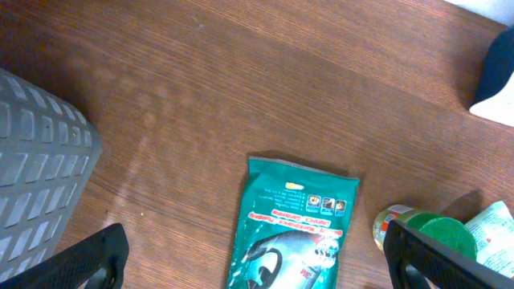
how far till the fingertips are even with the white packet at 491,225
No need to be exact. Answer: About 0.17 m.
How far should I advance the hand so its fingertips are level with the green-lidded jar? No need to be exact. Answer: About 0.12 m.
How far apart are the fingertips and the green packet at 299,197? No need to be exact. Answer: About 0.22 m.
